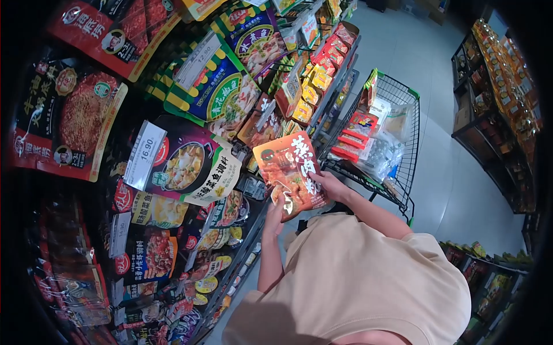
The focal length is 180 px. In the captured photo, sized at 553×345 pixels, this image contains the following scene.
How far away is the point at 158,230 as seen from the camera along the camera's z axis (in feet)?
1.530

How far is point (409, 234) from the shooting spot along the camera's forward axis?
1.116 ft

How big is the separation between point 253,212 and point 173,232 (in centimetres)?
45.8

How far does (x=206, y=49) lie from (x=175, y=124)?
0.497ft

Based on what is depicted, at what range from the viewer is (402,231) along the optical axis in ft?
1.173

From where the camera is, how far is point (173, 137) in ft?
0.988

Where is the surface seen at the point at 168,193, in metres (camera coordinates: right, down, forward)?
(-0.262, 0.051, 0.363)

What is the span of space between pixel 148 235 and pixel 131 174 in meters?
0.337

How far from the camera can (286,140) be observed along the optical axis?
56.0cm

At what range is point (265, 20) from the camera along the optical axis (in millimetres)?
336

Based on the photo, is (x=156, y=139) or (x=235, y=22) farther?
(x=235, y=22)

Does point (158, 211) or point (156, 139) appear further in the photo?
point (158, 211)

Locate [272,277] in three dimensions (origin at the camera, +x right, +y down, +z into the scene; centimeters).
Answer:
(-1.6, 32.6, 47.6)

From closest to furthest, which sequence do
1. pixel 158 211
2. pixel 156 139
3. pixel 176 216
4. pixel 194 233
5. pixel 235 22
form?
pixel 156 139 < pixel 235 22 < pixel 158 211 < pixel 176 216 < pixel 194 233

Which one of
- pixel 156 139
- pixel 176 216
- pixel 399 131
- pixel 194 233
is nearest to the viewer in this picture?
pixel 156 139

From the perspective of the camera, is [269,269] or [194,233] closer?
[269,269]

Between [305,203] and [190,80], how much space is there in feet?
1.583

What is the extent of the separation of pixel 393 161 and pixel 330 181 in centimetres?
59.0

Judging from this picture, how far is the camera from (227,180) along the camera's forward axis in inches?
16.86

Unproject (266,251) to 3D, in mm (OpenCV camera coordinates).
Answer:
(-36, 248, 515)

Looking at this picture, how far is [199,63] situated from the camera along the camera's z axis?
22.1 centimetres

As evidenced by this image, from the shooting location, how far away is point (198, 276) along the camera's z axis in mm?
637

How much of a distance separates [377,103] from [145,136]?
1258 millimetres
